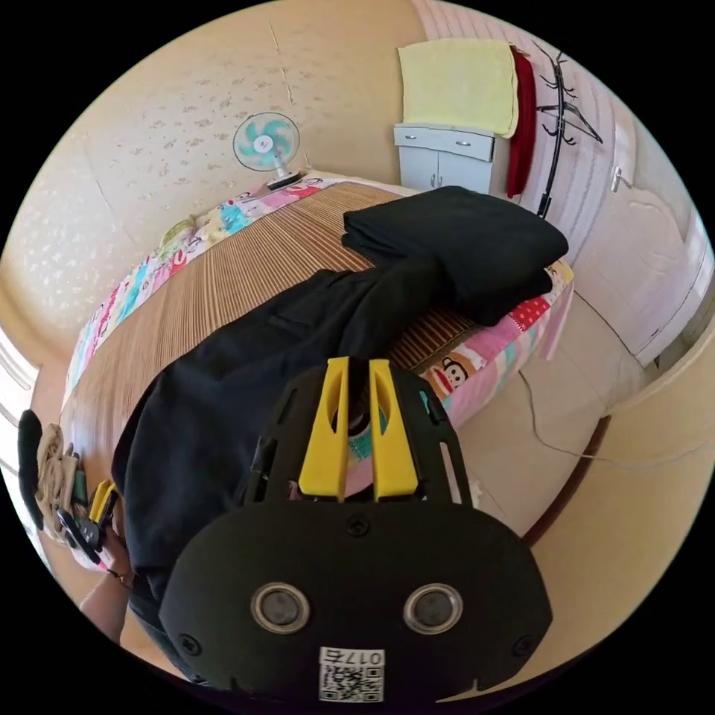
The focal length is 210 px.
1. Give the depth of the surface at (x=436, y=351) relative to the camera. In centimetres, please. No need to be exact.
approximately 26 centimetres
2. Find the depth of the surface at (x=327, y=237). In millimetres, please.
approximately 445 millimetres
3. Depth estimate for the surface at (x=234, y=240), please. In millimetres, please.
approximately 572 millimetres
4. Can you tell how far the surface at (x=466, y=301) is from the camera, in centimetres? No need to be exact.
approximately 22 centimetres
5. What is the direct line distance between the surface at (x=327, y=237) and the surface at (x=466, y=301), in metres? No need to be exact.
approximately 0.38 metres
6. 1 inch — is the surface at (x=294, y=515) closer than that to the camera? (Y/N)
N
